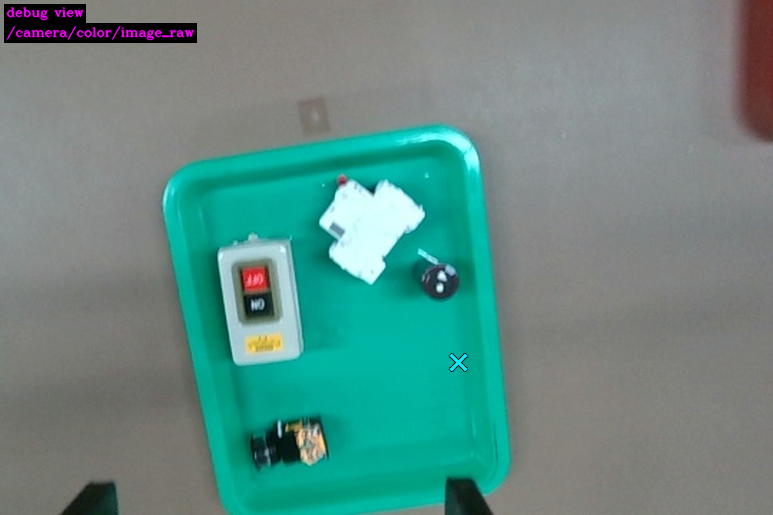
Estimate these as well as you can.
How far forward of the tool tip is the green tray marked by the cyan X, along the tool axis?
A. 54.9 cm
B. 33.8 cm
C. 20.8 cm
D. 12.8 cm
B.
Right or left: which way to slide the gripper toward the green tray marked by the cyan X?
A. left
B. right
B.
